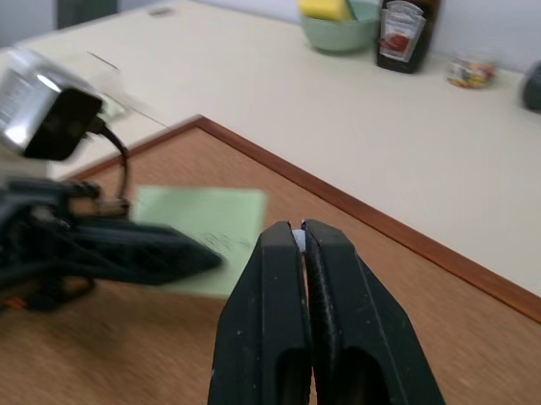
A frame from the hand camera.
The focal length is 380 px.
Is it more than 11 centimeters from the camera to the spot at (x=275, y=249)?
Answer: No.
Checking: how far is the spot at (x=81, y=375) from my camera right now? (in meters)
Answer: 0.203
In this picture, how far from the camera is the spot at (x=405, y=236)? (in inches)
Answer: 10.8
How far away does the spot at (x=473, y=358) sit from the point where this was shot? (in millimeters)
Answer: 207
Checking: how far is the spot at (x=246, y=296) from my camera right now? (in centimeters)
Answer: 6.9
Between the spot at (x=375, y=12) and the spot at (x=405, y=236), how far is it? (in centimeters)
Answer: 44.2
